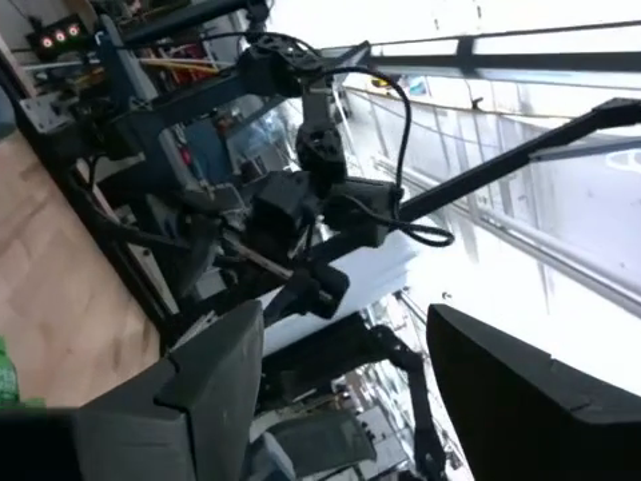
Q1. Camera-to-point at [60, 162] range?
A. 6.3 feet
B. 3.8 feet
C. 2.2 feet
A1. C.

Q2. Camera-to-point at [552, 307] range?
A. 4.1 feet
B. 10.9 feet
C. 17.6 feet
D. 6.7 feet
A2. B.

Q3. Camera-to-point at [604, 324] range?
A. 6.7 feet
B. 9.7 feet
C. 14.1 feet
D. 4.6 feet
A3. B.

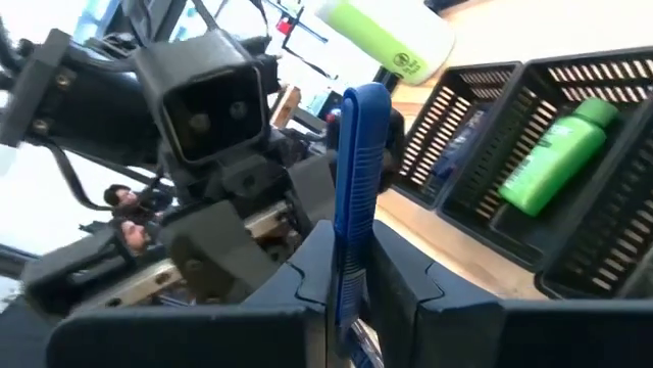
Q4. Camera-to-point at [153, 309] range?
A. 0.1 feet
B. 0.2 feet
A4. A.

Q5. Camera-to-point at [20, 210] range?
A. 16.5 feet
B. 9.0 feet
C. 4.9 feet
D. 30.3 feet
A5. B.

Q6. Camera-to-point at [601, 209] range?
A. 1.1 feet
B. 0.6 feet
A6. B.

